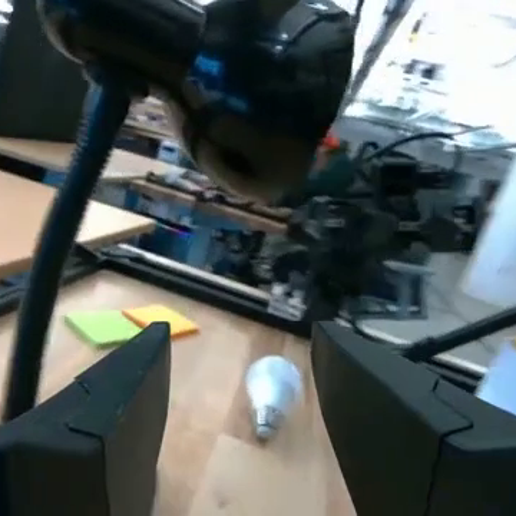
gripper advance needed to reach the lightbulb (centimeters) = 30
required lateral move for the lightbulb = right
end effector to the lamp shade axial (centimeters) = 16
